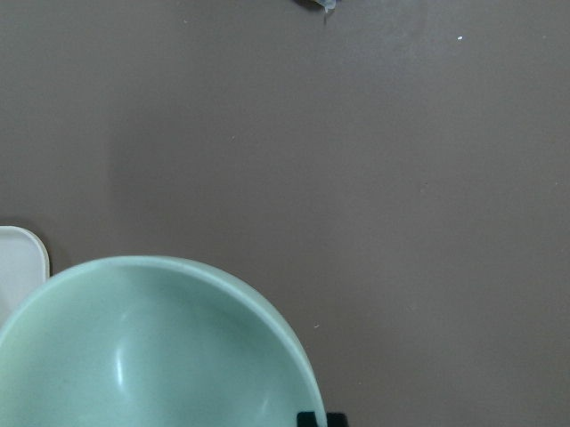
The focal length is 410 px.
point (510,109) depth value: 315mm
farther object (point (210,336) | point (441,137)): point (441,137)
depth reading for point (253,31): 342mm
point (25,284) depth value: 370mm
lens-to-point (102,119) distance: 361mm
